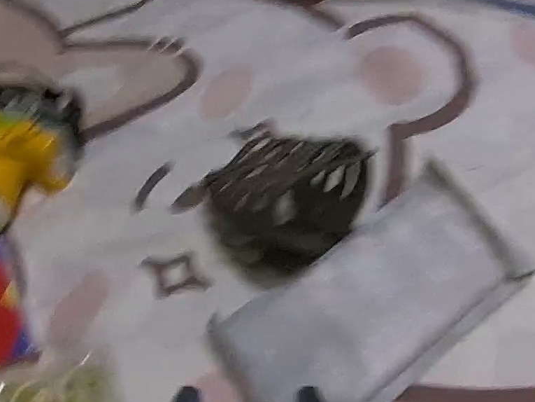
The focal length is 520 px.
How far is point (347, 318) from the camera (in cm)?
20.8
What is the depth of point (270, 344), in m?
0.210
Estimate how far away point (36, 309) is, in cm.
25.4
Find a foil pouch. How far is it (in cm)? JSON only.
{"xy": [367, 315], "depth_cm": 20.8}
